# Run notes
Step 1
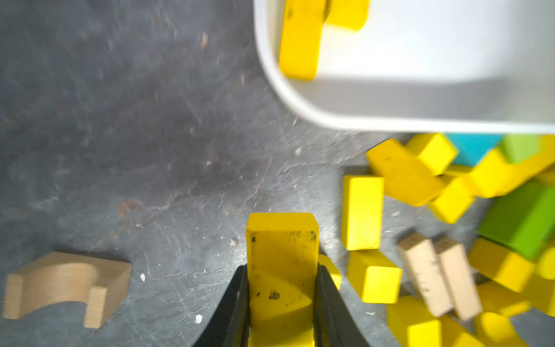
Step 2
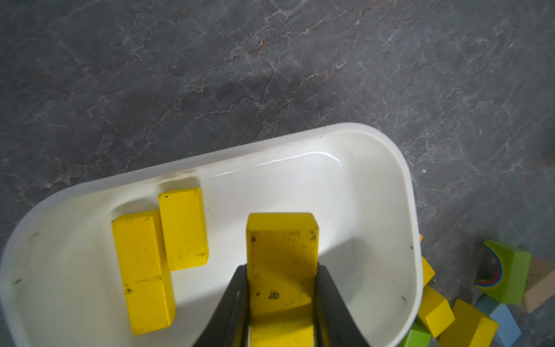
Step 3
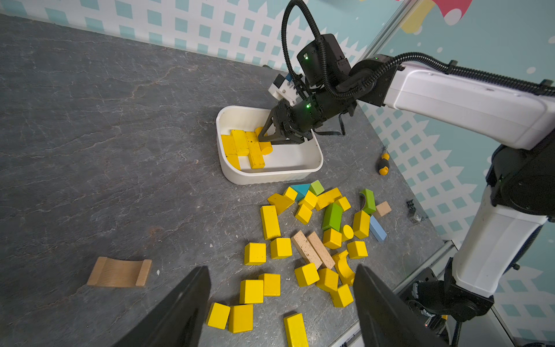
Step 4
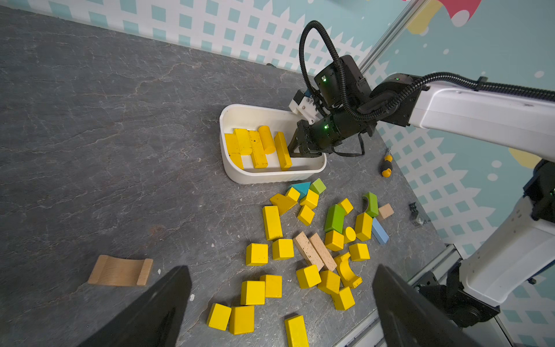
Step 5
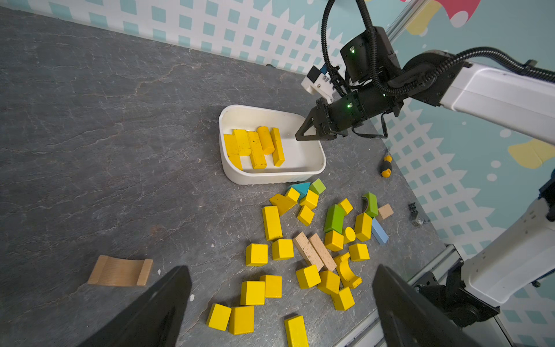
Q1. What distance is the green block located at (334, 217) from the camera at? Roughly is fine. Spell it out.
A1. four hundred forty-two millimetres

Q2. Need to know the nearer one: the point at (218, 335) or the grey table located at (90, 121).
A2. the point at (218, 335)

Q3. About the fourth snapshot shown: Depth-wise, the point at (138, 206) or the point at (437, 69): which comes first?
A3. the point at (138, 206)

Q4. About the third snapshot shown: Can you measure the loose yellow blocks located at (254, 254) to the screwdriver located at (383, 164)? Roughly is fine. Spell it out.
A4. five hundred forty-eight millimetres

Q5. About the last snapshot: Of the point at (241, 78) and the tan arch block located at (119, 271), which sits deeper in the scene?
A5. the point at (241, 78)

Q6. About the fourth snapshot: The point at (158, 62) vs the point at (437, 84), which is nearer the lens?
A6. the point at (437, 84)

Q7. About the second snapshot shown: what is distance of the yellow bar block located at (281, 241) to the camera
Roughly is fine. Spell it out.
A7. eighty millimetres

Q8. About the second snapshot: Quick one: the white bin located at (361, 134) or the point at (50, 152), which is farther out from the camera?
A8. the point at (50, 152)

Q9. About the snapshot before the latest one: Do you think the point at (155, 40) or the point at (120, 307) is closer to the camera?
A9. the point at (120, 307)

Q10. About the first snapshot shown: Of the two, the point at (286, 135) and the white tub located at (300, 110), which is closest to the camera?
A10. the white tub located at (300, 110)

